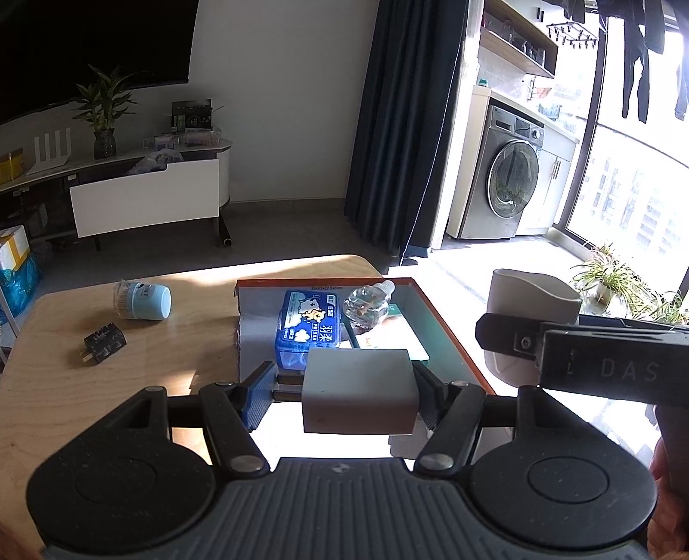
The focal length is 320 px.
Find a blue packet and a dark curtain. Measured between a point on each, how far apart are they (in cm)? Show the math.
Blue packet: pixel (308, 332), depth ≈ 27.9 cm
Dark curtain: pixel (405, 129), depth ≈ 115.2 cm
Gap in the image plane ≈ 74.8 cm
Depth gap = 115.2 - 27.9 = 87.3 cm
Distance = sqrt(gap in the image plane^2 + depth gap^2) = sqrt(74.8^2 + 87.3^2) = 115.0 cm
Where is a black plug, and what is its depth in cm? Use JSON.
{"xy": [103, 343], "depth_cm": 27.1}
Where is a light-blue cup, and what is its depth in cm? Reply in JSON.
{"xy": [142, 302], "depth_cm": 31.7}
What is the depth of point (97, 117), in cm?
83.2
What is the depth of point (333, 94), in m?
1.360
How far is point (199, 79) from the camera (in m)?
1.083
